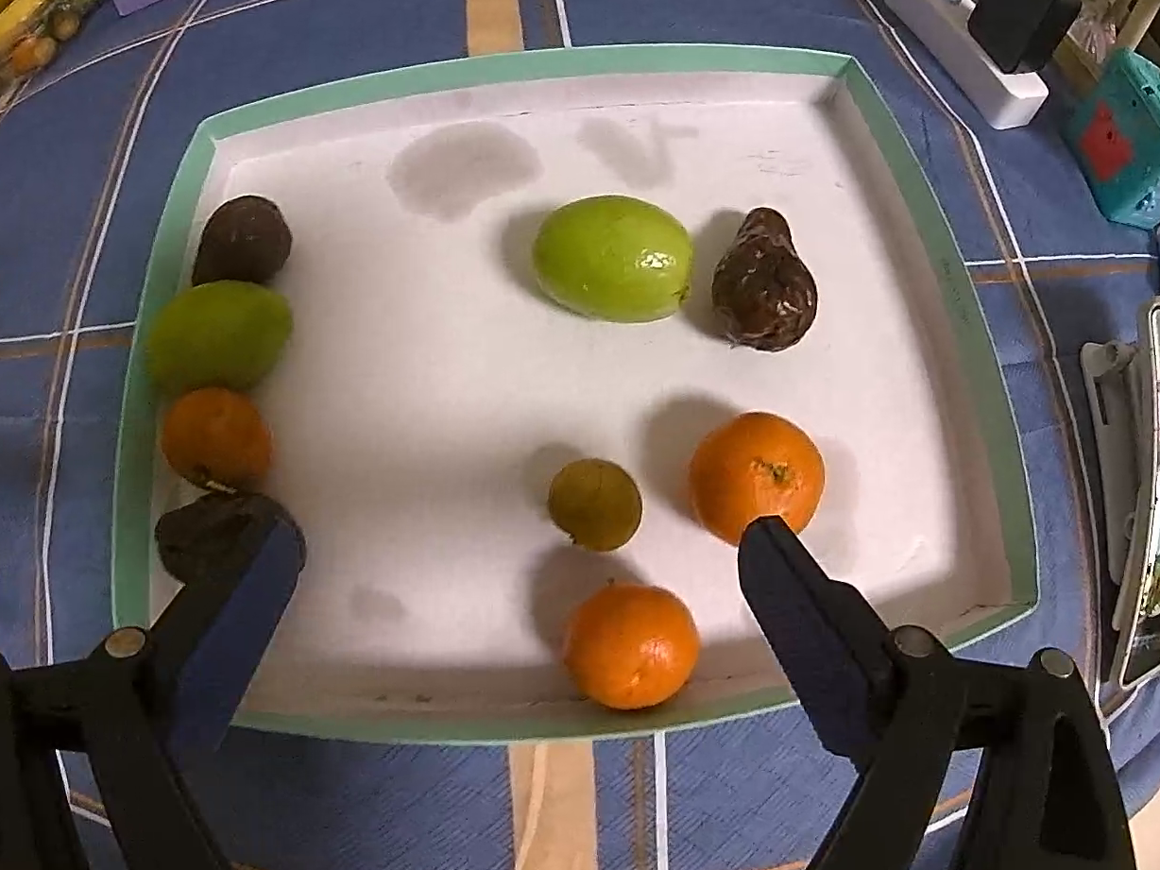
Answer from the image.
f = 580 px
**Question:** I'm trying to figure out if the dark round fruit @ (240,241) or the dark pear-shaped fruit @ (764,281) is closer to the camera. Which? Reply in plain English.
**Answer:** From the camera's viewpoint, the closer of the dark round fruit @ (240,241) and the dark pear-shaped fruit @ (764,281) is the dark pear-shaped fruit.

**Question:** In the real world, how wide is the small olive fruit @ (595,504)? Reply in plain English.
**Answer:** To grasp the small olive fruit @ (595,504), the gripper must open about 2.7 centimetres.

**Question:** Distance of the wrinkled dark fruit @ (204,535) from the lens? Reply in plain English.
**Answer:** The estimated depth of the wrinkled dark fruit @ (204,535) from the camera is 14.7 centimetres.

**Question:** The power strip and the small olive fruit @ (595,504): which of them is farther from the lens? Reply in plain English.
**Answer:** When the power strip and the small olive fruit @ (595,504) are compared by camera distance, the farther is the power strip.

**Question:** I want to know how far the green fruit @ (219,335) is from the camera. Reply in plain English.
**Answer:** The camera sees the green fruit @ (219,335) at a depth of 16.9 centimetres.

